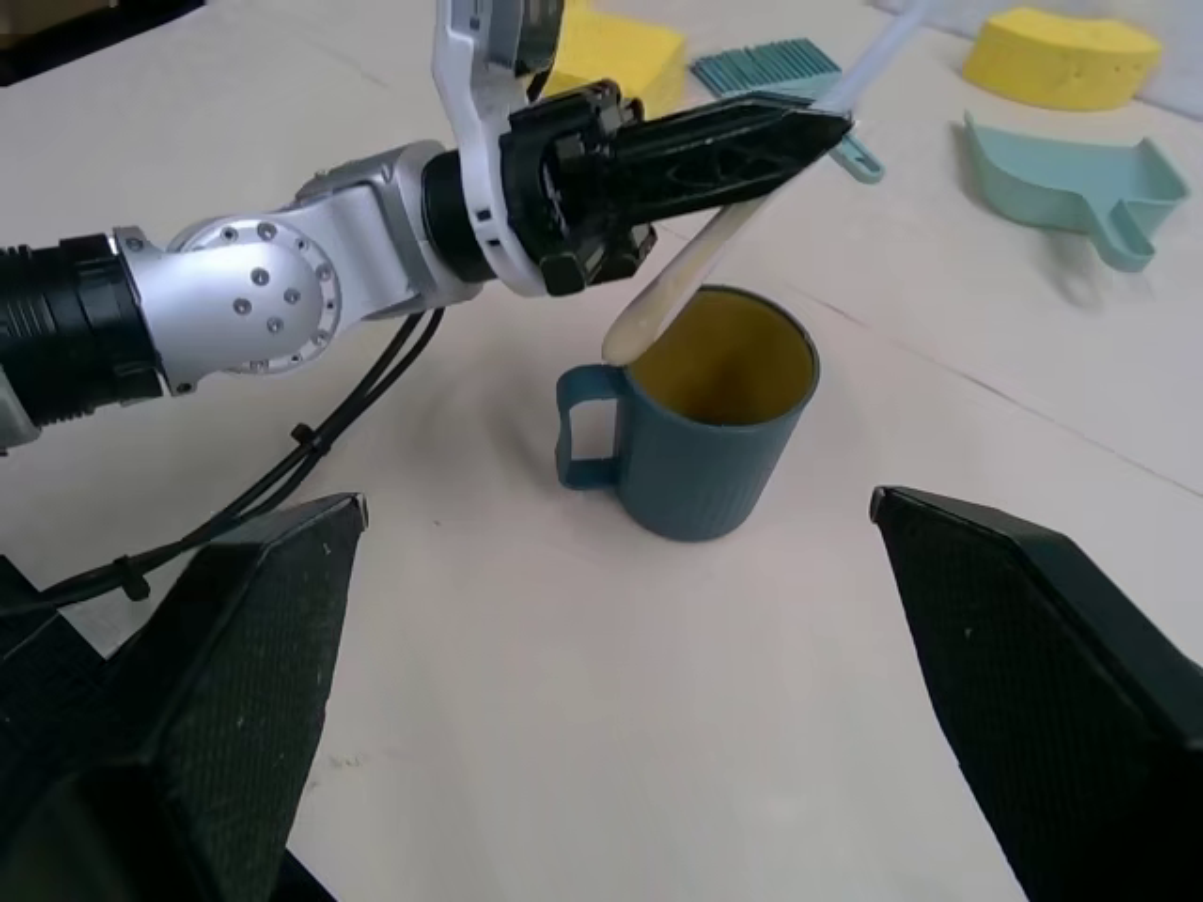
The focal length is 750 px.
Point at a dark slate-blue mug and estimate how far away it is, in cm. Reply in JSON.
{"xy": [694, 436], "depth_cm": 28.0}
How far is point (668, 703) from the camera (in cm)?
30.4
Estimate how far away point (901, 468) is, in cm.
37.6
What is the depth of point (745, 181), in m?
0.23
